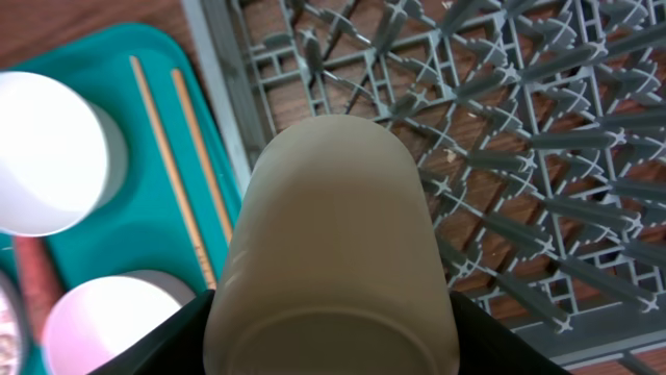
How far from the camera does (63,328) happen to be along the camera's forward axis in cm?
26.2

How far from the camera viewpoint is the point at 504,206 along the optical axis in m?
0.28

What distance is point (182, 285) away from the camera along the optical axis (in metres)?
0.29

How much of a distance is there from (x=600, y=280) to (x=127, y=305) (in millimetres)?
382

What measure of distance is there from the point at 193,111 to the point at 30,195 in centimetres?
14.6

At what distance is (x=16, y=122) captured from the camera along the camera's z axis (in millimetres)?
265

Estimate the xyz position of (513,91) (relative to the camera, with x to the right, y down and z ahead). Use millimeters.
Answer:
(144, -74, 263)

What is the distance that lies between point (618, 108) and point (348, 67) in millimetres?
213

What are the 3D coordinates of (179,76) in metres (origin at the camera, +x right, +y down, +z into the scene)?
(-0.125, -0.091, 0.279)

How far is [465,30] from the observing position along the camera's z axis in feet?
0.85

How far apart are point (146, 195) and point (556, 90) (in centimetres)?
34.4

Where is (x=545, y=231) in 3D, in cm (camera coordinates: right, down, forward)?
(17.9, 3.8, 27.8)

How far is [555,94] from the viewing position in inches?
10.10

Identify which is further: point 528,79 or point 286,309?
point 528,79

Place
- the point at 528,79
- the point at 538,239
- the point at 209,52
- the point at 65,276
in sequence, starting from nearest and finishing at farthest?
1. the point at 209,52
2. the point at 528,79
3. the point at 538,239
4. the point at 65,276

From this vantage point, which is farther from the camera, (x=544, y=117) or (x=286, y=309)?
(x=544, y=117)

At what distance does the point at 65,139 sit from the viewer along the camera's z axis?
10.95 inches

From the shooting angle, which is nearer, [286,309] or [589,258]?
[286,309]

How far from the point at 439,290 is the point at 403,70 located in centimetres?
22.2

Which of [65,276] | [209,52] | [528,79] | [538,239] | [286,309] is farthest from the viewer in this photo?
[65,276]

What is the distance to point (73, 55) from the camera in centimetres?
27.4

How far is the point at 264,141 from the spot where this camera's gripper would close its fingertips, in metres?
0.17

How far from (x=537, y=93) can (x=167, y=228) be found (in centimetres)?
32.7

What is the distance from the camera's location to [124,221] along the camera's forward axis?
295 mm

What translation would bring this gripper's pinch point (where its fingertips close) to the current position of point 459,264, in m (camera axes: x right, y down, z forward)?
(0.107, 0.030, 0.183)

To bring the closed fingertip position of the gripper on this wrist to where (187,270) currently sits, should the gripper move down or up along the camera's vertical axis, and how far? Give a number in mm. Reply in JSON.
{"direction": "down", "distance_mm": 40}

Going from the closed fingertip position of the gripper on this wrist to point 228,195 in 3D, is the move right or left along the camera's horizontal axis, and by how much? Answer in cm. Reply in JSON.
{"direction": "left", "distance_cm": 8.7}
